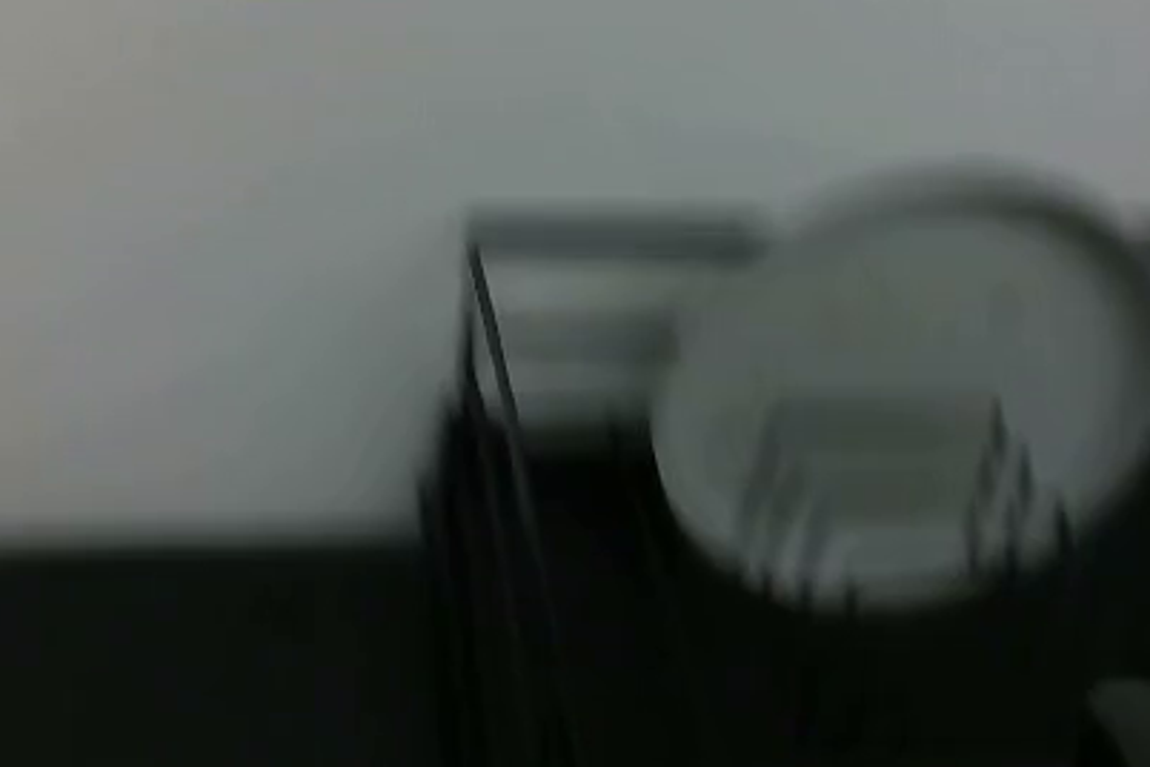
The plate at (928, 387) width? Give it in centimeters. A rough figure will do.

Roughly 20 centimeters.

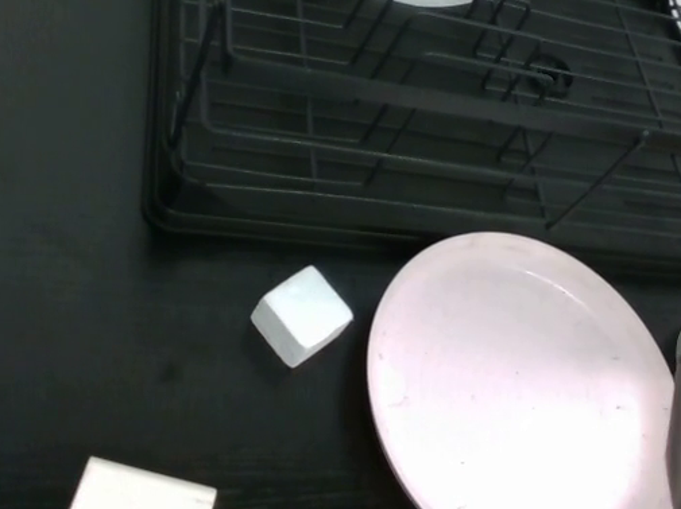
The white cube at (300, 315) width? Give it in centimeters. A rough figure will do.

Roughly 4 centimeters.

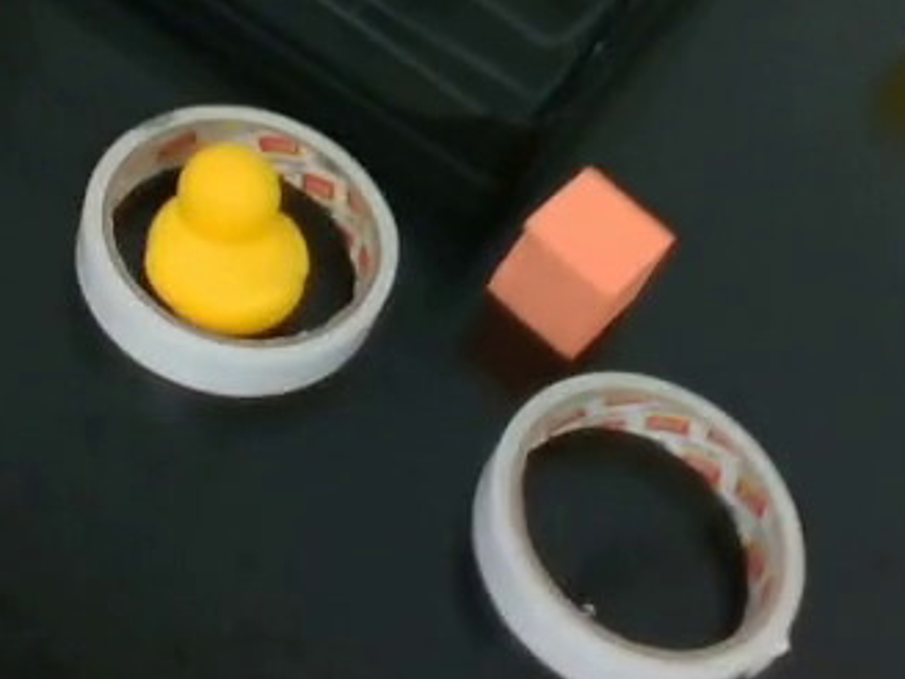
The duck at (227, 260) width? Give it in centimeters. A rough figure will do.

Roughly 5 centimeters.

